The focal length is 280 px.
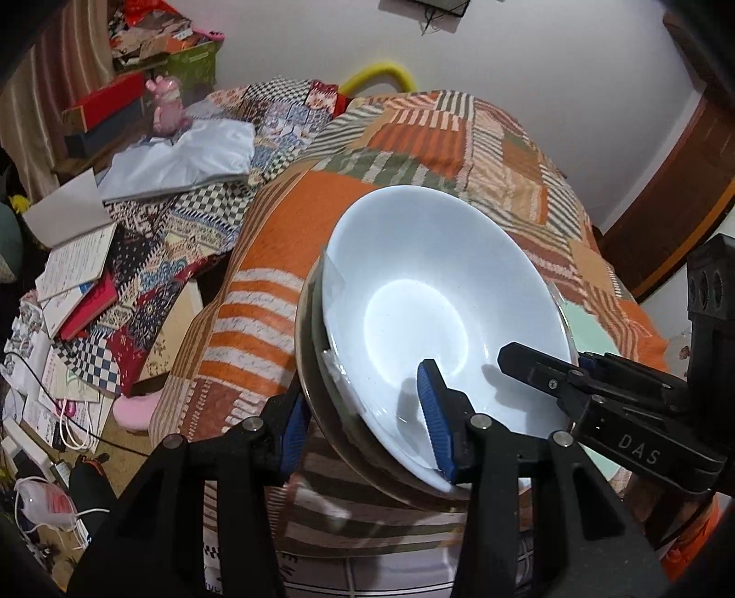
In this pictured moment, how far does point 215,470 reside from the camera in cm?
6.1

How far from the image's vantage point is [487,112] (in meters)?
0.61

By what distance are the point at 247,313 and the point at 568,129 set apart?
80.71 inches

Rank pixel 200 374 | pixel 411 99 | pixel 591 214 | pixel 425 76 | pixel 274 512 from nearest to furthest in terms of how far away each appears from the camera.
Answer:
pixel 274 512, pixel 200 374, pixel 411 99, pixel 425 76, pixel 591 214

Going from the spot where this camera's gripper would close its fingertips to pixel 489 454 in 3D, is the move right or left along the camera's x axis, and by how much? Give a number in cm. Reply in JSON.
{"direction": "right", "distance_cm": 3.2}

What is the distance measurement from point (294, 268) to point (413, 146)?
1.115ft

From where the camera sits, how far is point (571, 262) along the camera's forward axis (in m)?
0.35

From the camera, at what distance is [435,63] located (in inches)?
43.13

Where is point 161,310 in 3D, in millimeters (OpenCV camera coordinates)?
(-262, 16, 287)

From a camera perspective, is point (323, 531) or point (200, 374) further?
point (200, 374)

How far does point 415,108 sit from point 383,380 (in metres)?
0.67

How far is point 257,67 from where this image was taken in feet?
3.63

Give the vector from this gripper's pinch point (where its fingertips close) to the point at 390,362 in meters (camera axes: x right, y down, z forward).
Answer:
(0.011, -0.003, 0.005)

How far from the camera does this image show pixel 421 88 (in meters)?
1.23

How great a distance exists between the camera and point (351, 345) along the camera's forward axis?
12.5 centimetres

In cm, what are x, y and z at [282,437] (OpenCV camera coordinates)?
(-2.5, 4.0, 7.2)

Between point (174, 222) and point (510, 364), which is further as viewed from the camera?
point (174, 222)

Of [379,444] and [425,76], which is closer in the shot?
[379,444]

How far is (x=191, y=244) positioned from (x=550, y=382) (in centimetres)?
54.6

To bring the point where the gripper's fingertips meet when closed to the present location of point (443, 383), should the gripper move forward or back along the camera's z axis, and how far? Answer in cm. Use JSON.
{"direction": "back", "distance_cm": 3.2}

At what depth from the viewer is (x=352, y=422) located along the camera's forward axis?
8.1 cm

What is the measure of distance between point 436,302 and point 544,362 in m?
0.07

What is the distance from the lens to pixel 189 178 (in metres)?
0.45

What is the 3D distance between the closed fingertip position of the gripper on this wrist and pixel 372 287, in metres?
0.04

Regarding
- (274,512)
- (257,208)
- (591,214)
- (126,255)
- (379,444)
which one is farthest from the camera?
(591,214)

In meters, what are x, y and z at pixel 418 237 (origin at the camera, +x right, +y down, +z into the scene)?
(0.028, -0.033, 0.153)

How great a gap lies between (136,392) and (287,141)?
2.534 feet
